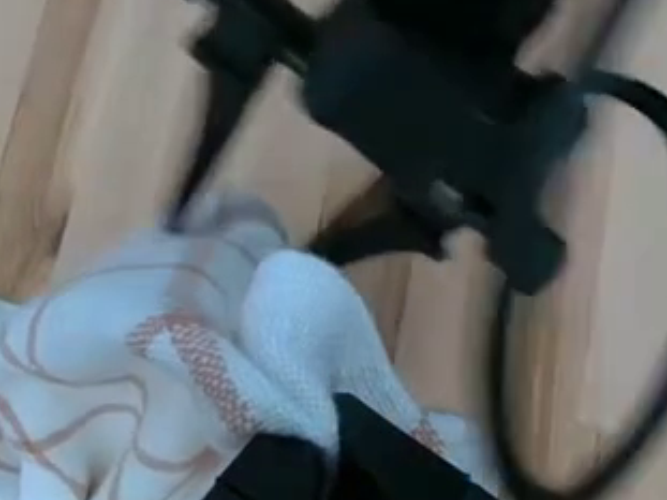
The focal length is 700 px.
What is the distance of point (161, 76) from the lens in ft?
1.302

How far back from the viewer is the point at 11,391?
11.83 inches

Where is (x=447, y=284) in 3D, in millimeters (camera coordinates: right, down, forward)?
(64, 20, 405)

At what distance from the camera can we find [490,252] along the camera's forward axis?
0.242m

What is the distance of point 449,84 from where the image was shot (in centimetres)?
19.1

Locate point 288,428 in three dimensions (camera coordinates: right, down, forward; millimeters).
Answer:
(-6, 23, 89)

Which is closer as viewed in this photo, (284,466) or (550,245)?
(284,466)

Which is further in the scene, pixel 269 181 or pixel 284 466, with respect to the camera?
pixel 269 181

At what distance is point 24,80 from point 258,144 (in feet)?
0.444

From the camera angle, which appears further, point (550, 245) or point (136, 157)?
point (136, 157)

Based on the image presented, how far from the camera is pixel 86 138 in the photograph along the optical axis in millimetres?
382

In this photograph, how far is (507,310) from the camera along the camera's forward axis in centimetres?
40.9

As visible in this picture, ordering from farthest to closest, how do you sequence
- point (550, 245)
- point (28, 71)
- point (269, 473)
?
point (28, 71)
point (550, 245)
point (269, 473)

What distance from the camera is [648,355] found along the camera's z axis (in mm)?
422

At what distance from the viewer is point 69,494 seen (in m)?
0.283

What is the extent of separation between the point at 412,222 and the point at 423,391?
0.168 meters

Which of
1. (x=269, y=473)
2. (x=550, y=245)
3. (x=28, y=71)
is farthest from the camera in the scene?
(x=28, y=71)

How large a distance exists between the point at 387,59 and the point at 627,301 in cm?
29.3

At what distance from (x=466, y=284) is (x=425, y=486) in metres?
0.340

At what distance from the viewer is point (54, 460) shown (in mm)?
288

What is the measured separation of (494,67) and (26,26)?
0.978ft

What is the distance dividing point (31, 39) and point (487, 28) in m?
0.288

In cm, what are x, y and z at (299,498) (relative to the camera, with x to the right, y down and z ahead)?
(-0.4, 2.5, 6.9)
